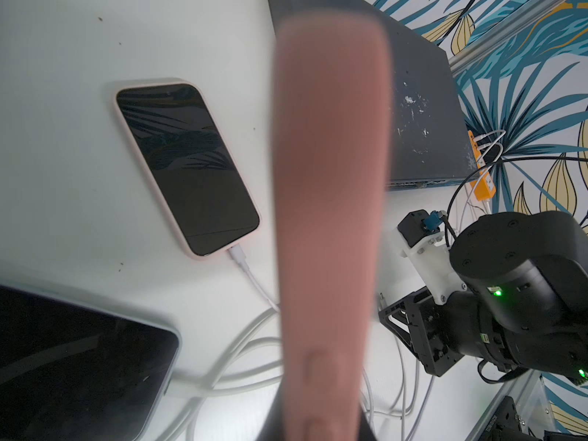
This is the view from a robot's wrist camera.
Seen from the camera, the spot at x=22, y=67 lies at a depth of 7.6 inches.
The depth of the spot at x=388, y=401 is 11.9 inches.
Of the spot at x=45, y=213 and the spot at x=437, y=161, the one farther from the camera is the spot at x=437, y=161.
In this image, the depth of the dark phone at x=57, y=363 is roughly 6.5 inches.
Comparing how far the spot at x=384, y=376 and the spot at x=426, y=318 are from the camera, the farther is the spot at x=384, y=376.
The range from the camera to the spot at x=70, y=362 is 6.6 inches.
